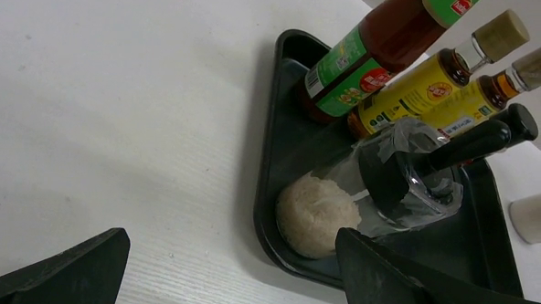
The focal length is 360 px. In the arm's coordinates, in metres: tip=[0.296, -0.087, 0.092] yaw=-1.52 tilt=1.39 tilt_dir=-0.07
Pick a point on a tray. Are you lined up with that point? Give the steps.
Tray: pixel (466, 246)
Where the gripper would land if lowered vertically: (160, 278)
Offset right in the image ≈ 0.350 m
Offset up in the image ≈ 0.079 m
Image right, in the arm's axes = (cos(yaw), sin(yaw)) = (cos(-1.52), sin(-1.52)) = (0.051, -0.999)
Image up, in the arm's axes = (-sin(yaw), cos(yaw)) = (0.999, 0.051)
Move = offset right × image right + offset up × image up = 0.350 × (0.051, -0.999) + 0.079 × (0.999, 0.051) = (0.097, -0.346) m
Goal = tip + move = (0.296, -0.087) + (0.097, -0.346) = (0.393, -0.433) m
Distance to move = √(0.097² + (-0.346)²) = 0.359 m
Lined up (within 0.02 m)? 0.359 ≥ 0.02, so no
